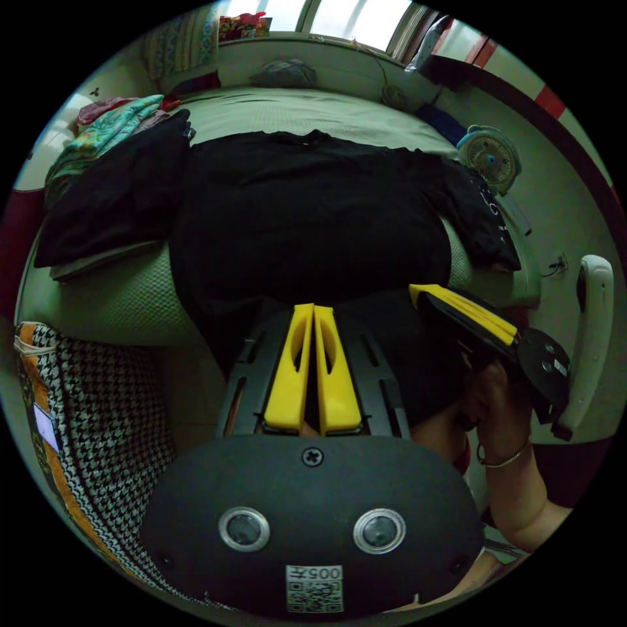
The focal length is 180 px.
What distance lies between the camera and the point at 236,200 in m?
0.382

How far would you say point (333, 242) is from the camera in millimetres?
397

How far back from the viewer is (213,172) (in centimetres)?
37.5

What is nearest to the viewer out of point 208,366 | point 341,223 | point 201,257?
point 201,257

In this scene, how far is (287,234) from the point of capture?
38.5cm

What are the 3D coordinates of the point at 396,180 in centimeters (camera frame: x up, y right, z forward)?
(47.2, 27.0, 49.1)

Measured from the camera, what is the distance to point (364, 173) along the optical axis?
47.6cm

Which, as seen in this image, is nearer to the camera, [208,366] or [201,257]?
[201,257]

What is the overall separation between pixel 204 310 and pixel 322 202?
38.1 centimetres

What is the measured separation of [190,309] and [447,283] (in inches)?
26.79

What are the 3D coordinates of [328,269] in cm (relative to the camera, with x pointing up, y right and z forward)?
(10.7, 2.4, 39.3)

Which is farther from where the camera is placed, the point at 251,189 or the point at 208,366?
the point at 208,366

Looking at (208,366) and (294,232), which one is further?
(208,366)

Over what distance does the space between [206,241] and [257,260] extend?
13.5 cm

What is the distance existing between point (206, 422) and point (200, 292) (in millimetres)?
905

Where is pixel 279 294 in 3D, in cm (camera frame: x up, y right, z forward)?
(5.0, -8.1, 38.5)

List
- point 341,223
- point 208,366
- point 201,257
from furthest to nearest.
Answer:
point 208,366, point 341,223, point 201,257

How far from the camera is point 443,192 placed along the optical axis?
1.599 ft

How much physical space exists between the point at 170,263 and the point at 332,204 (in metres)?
0.414

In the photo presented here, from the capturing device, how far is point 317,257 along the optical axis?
1.279ft

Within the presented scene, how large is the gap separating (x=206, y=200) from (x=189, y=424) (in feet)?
3.689

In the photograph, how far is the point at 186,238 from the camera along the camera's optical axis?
0.340m

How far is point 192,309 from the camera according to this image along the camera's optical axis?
1.107 ft
